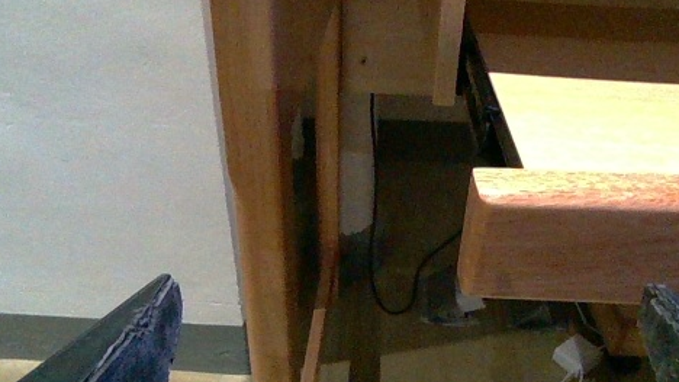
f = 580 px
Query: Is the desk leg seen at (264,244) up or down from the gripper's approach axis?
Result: You'd move down.
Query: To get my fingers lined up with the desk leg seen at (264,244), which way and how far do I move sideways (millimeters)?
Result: Just about 77 mm left.
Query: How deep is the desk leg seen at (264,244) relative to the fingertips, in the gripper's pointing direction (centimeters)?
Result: 27.1 cm in the pointing direction.
